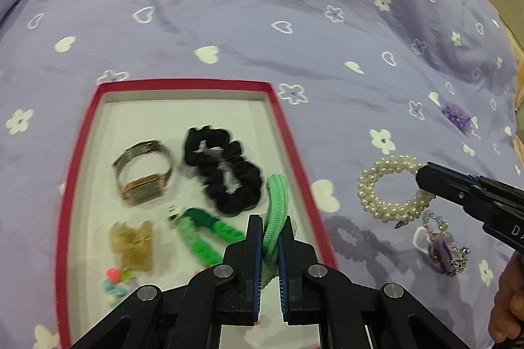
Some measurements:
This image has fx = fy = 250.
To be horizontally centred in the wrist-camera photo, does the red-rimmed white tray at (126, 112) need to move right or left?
Right.

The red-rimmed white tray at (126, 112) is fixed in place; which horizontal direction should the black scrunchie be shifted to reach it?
Left.

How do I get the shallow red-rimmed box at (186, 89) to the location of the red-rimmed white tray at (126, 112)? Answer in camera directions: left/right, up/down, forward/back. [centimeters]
Left: 6.5 cm, then down: 3.0 cm, then back: 2.8 cm.

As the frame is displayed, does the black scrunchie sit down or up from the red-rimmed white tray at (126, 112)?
Down.

